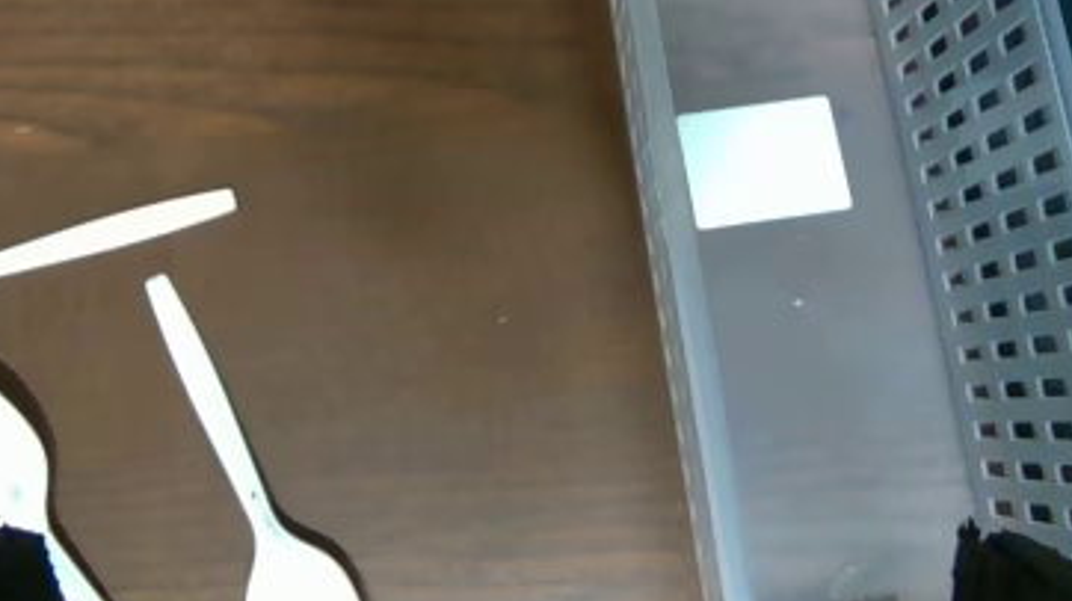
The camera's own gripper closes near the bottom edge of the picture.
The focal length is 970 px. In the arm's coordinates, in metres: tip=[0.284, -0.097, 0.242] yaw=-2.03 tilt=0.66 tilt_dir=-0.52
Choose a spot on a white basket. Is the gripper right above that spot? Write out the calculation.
White basket: at (907, 362)
Going straight down, the gripper lands at: (455, 484)
Gap right in the image ≈ 0.165 m
Gap up in the image ≈ 0.045 m
Image right, in the arm's axes = (cos(yaw), sin(yaw)) = (cos(-2.03), sin(-2.03)) = (-0.443, -0.896)
Image up, in the arm's axes = (-sin(yaw), cos(yaw)) = (0.896, -0.443)
Move = gap right × image right + gap up × image up = 0.165 × (-0.443, -0.896) + 0.045 × (0.896, -0.443) = (-0.033, -0.168) m
Goal = tip + move = (0.284, -0.097) + (-0.033, -0.168) = (0.251, -0.265) m
Distance to move = √((-0.033)² + (-0.168)²) = 0.171 m
Lined up (within 0.02 m)? 0.171 ≥ 0.02, so no
